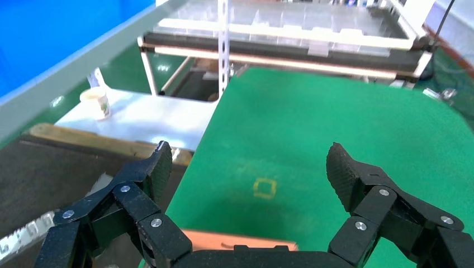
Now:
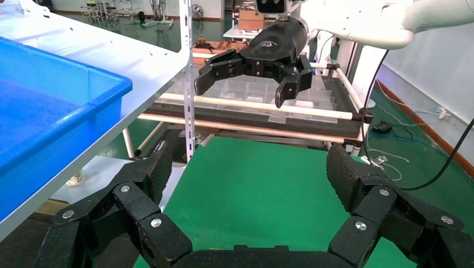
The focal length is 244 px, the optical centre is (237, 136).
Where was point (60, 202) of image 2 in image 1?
[89, 134]
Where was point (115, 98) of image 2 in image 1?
out of view
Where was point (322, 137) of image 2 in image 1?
[371, 71]
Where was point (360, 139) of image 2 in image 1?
[417, 73]
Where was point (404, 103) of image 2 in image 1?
[452, 46]
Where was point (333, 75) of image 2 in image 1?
[381, 5]
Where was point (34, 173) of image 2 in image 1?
[52, 40]
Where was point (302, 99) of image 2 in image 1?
[348, 27]
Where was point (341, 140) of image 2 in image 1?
[393, 75]
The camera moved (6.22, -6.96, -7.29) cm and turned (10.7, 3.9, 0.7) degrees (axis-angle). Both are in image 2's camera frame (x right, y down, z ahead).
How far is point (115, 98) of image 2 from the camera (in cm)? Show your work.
In image 1: out of view, so can't triangulate
Estimated depth ≈ 32.8 cm
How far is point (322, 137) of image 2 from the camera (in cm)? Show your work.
In image 1: (371, 71)
Lens distortion: small
Corrected for the turn = (371, 71) rotated by (-10.7, -3.9, -0.7) degrees = (346, 118)
Disparity in x = 346 − 322 = 24 px
Pixels from centre = 346 − 237 = 109 px
Depth = (focal length × move right − pixels from centre × move ahead) / disparity = (244 × 6.22 − 109 × (-7.29)) / 24 = (1517.68 − (-794.61)) / 24 = 2312.29 / 24 = 96.3 cm
